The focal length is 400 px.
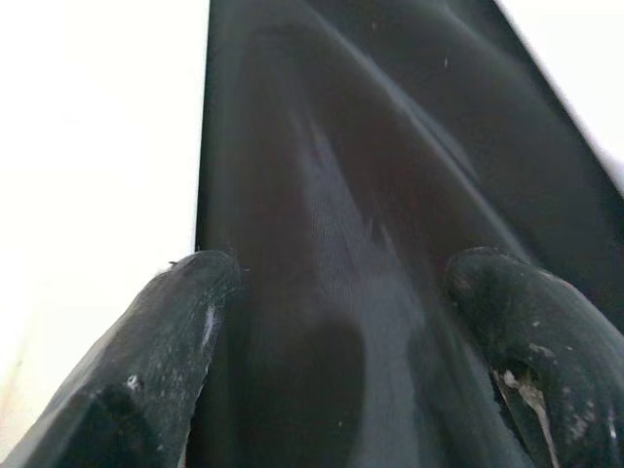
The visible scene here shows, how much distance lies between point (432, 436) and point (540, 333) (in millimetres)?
56

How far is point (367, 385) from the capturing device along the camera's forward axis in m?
0.117

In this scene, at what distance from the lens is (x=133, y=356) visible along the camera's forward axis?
2.38 inches

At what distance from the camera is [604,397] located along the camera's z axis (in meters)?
0.055

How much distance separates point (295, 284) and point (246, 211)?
0.036m

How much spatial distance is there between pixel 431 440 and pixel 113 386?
86mm

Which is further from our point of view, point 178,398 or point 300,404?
point 300,404

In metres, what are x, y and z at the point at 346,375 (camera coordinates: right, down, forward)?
(0.010, 0.044, 0.118)

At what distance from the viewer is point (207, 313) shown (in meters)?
0.078

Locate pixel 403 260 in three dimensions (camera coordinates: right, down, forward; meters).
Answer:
(0.032, 0.012, 0.143)

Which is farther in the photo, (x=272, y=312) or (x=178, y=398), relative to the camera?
(x=272, y=312)

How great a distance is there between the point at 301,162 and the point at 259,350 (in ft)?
0.274

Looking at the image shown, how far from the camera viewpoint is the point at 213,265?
8.8cm

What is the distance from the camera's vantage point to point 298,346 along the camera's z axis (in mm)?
121

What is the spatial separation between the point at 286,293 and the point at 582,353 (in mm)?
87

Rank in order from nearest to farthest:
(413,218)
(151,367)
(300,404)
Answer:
(151,367) < (300,404) < (413,218)

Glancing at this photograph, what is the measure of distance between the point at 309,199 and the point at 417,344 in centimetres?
6.9

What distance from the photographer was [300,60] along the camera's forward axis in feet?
0.679

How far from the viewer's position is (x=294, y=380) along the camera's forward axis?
0.115m

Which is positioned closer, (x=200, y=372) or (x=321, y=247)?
(x=200, y=372)

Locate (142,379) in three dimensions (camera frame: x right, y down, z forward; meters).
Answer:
(-0.026, 0.023, 0.059)

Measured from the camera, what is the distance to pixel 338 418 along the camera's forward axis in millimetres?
111

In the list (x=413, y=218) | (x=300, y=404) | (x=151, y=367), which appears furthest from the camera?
(x=413, y=218)
